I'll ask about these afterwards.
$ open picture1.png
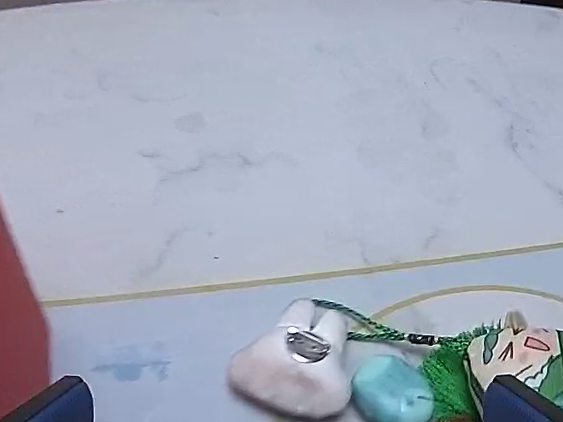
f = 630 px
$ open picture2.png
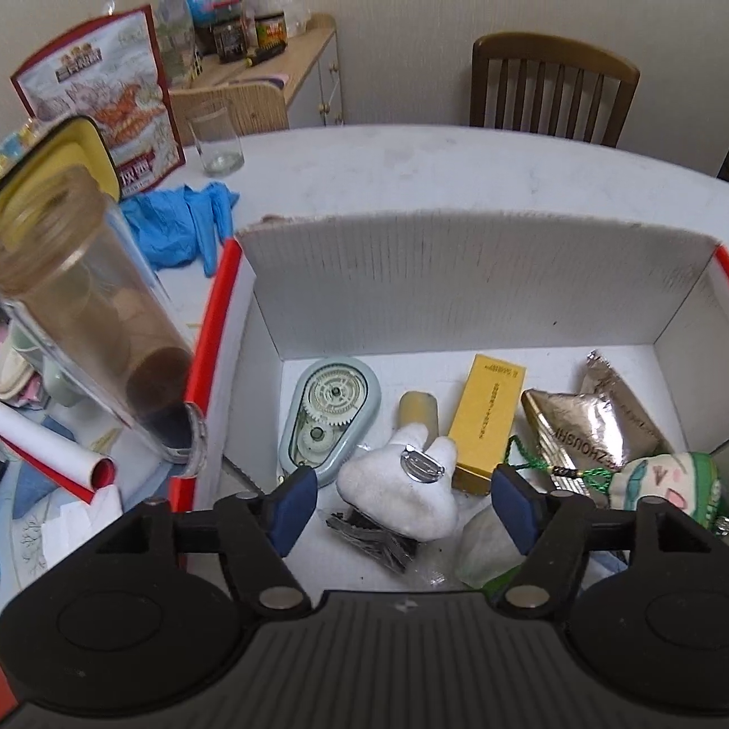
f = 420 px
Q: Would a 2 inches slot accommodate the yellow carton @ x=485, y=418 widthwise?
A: yes
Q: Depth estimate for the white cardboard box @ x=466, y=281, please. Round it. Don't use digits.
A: nine inches
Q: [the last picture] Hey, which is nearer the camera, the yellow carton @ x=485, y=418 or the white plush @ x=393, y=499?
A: the white plush
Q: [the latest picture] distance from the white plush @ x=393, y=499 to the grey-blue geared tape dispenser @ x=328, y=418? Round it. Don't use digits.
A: four inches
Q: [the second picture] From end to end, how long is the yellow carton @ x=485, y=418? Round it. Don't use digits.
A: three inches
